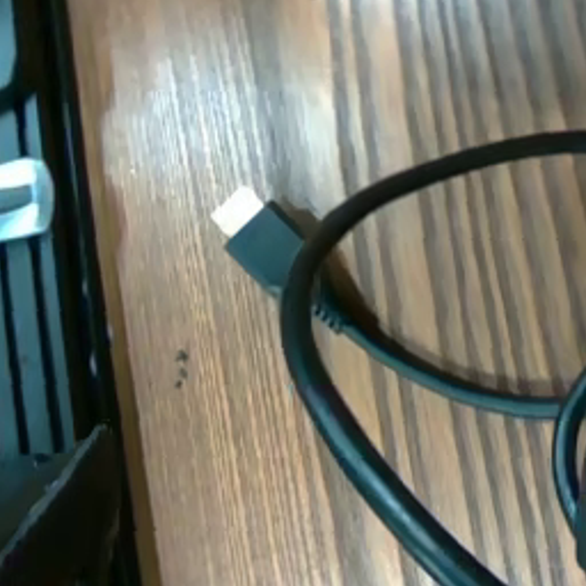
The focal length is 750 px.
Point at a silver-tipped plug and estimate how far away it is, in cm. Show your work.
Pixel: (246, 227)
Edge pixels: (237, 262), (286, 214)
Size in pixels = sqrt((286 - 237)**2 + (262 - 214)**2) = 69 px
Physical size ~ 2.0 cm
Distance = focal length * physical size / size in pixels = 750 * 2.0 / 69 = 21.7 cm
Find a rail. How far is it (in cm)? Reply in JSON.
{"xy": [10, 143], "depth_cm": 26.8}
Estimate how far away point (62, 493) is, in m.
0.08
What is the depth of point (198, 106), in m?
0.25
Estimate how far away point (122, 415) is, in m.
0.26
